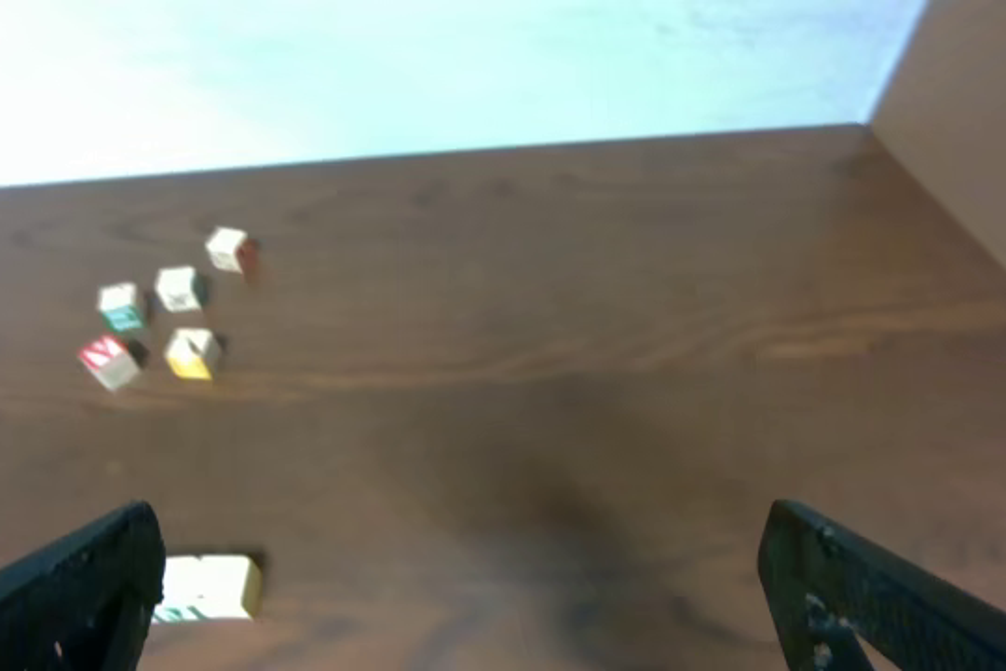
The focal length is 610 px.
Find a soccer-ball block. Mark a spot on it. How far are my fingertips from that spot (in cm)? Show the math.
Where the fingertips would meet: pixel (449, 555), depth ≈ 9.5 cm
Soccer-ball block: pixel (181, 282), depth ≈ 55.9 cm
Ahead = object depth - fingertip depth = 55.9 - 9.5 = 46.4 cm
Right of the fingertips ≈ -24.9 cm
Down from the fingertips ≈ -8.2 cm
Straight-line distance = sqrt(ahead^2 + right^2 + down^2) = sqrt(46.4^2 + (-24.9)^2 + (-8.2)^2) = 53.3 cm
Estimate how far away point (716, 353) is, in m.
0.52
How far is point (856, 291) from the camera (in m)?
0.56
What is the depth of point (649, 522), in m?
0.42
